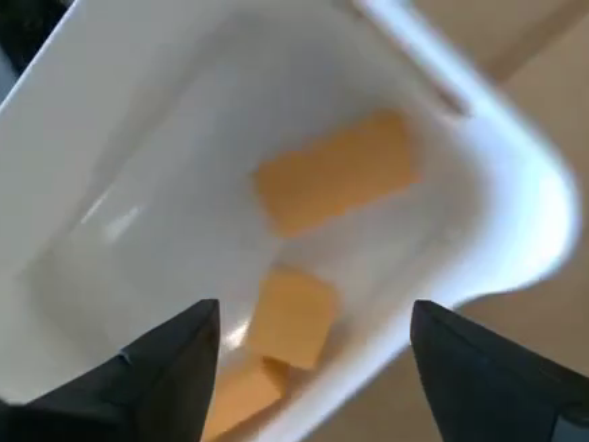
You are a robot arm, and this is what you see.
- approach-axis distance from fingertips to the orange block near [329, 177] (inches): 3.2
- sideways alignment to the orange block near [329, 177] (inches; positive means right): 0.3
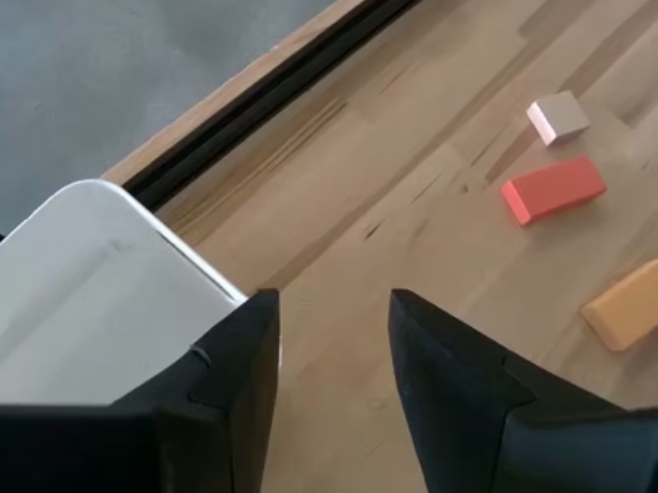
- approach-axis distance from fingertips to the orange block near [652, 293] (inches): 6.6
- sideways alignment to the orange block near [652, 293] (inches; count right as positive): 8.3
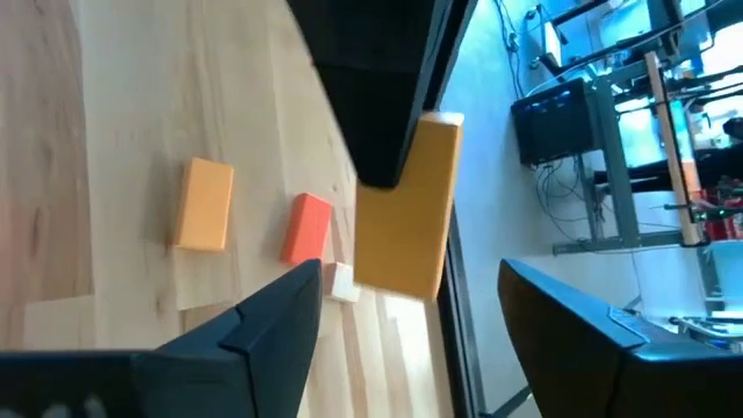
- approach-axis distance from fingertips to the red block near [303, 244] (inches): 7.1
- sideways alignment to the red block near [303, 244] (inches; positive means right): -2.8
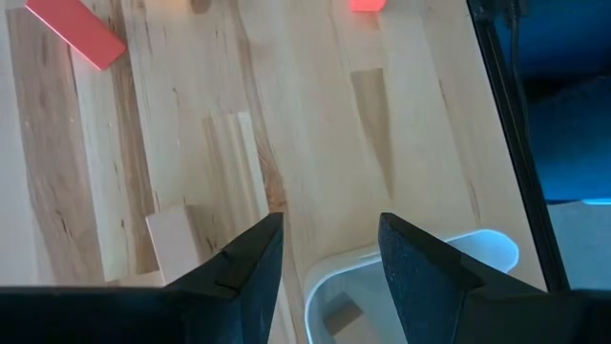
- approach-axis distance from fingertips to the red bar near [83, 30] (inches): 6.3
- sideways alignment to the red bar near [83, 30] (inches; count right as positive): -7.2
